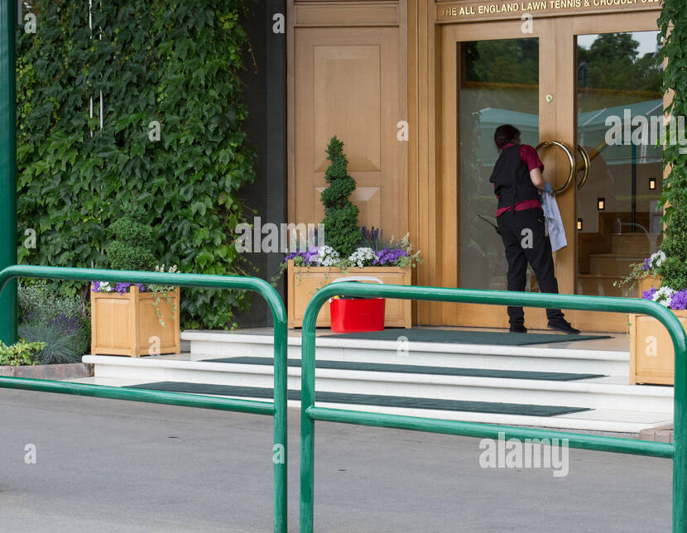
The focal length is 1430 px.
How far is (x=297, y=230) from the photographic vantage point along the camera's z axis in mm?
13692

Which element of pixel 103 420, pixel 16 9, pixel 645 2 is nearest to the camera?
pixel 103 420

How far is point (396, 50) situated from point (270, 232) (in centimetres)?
211

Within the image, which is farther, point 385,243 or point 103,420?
point 385,243

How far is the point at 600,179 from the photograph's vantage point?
1270 cm

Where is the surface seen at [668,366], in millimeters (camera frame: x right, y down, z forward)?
(2221, 683, 9862)

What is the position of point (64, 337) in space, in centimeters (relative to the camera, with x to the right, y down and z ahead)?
(-252, 64, 1281)

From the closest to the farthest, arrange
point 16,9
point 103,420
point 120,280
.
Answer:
1. point 120,280
2. point 103,420
3. point 16,9

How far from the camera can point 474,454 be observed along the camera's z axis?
903cm

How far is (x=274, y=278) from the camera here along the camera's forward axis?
13718 millimetres

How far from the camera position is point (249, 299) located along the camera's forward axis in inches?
537

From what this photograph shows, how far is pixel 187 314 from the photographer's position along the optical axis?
13.3 meters

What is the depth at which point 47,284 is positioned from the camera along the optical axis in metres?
13.7

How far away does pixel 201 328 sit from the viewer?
13387mm

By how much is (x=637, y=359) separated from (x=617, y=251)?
9.12 feet

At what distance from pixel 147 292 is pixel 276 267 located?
165cm

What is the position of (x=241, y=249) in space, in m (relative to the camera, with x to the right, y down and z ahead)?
(-0.97, -0.16, 13.56)

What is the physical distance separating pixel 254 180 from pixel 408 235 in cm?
157

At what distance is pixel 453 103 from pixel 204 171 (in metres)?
2.42

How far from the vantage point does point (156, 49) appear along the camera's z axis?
44.3 ft

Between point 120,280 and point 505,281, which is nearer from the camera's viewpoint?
point 120,280

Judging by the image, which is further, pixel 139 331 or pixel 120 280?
pixel 139 331

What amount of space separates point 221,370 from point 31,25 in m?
4.71
